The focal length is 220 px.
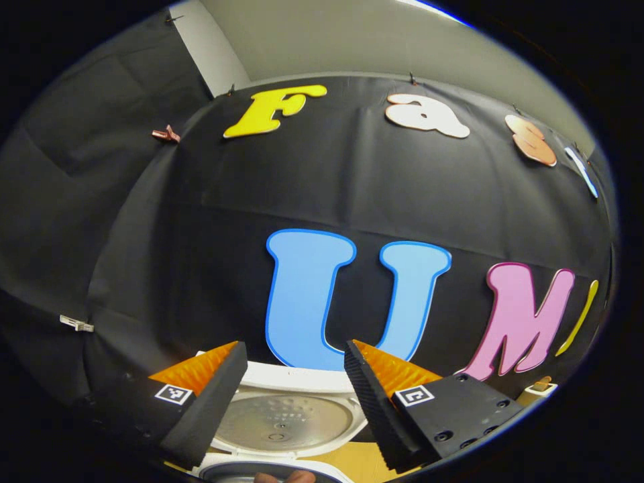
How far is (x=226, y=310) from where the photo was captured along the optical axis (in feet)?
1.19

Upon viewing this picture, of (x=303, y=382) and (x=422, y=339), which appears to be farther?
(x=422, y=339)

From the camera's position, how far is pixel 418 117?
450 mm

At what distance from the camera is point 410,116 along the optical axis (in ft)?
1.50

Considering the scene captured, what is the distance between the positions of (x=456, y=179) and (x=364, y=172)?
0.20m

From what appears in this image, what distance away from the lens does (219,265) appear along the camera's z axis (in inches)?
15.27

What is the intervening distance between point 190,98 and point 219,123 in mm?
268

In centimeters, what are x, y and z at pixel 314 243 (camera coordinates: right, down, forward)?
(-1.2, 0.4, 36.0)

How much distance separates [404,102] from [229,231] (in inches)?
25.50

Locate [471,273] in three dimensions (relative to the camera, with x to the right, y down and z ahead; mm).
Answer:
(264, 60, 307)

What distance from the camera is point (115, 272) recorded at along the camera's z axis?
0.36 m

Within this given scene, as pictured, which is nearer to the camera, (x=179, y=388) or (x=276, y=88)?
(x=179, y=388)

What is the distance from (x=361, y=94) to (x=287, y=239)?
0.61 metres

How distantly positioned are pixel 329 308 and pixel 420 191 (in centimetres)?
29.3

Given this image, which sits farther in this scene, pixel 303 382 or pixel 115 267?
pixel 115 267

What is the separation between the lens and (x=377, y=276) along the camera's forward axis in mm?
332

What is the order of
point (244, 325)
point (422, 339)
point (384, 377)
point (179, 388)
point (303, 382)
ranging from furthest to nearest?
point (244, 325)
point (422, 339)
point (303, 382)
point (384, 377)
point (179, 388)

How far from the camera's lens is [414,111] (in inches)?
18.21

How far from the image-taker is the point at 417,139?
0.42m

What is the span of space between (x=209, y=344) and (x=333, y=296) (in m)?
0.29

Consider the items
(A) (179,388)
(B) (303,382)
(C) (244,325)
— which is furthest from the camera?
(C) (244,325)

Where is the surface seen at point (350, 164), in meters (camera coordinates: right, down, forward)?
(0.062, -0.179, 0.415)

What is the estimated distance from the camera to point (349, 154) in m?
0.43
